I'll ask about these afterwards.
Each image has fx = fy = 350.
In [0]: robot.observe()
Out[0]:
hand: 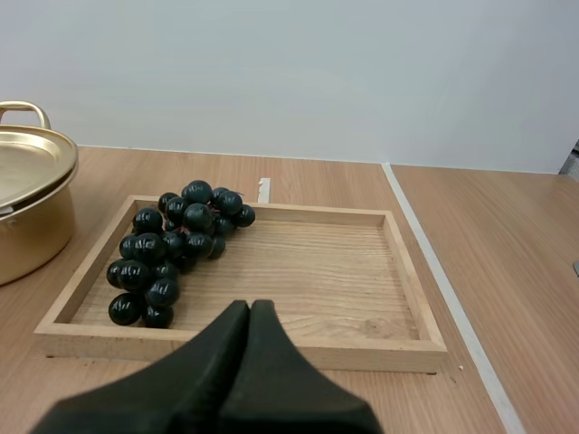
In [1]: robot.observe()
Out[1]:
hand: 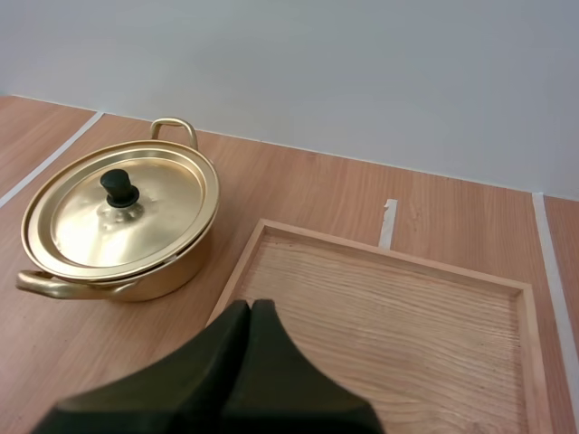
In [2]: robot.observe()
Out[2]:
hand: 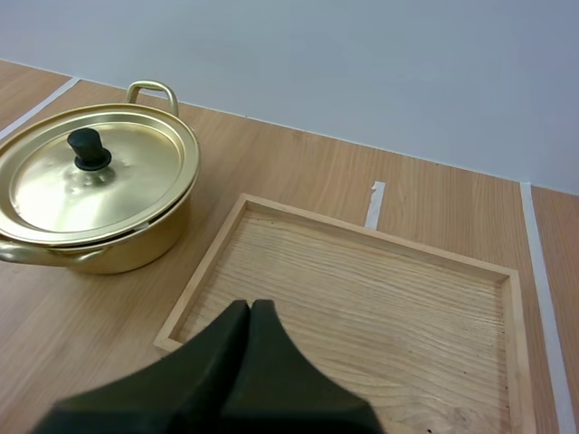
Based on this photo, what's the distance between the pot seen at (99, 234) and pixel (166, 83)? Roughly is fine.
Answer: About 295 millimeters.
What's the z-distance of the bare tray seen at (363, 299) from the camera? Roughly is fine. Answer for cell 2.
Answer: The camera is 297 millimeters from the bare tray seen at (363, 299).
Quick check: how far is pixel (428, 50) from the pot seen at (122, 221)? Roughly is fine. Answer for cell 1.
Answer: I'd say 325 millimeters.
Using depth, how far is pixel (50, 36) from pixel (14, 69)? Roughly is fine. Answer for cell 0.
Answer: 66 millimeters or so.
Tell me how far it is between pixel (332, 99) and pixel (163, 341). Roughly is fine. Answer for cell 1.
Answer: Around 312 millimeters, point to point.
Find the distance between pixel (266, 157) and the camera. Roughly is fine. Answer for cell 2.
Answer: It's about 417 millimeters away.
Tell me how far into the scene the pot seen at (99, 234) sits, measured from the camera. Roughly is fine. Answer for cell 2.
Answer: It's about 243 millimeters away.
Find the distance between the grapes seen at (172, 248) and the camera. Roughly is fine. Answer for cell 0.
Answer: Close to 255 millimeters.
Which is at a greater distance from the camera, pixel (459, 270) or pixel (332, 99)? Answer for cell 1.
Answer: Pixel (332, 99) sits farther back.
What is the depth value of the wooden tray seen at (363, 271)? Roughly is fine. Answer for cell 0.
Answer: Close to 303 millimeters.
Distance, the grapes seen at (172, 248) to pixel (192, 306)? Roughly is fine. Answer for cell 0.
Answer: Looks like 46 millimeters.
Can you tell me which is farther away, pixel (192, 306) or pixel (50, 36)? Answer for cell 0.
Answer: Farther: pixel (50, 36)
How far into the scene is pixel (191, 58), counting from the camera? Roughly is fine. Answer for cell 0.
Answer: The camera is 409 millimeters from pixel (191, 58).
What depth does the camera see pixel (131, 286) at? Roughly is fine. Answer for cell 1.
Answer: Roughly 278 millimeters.
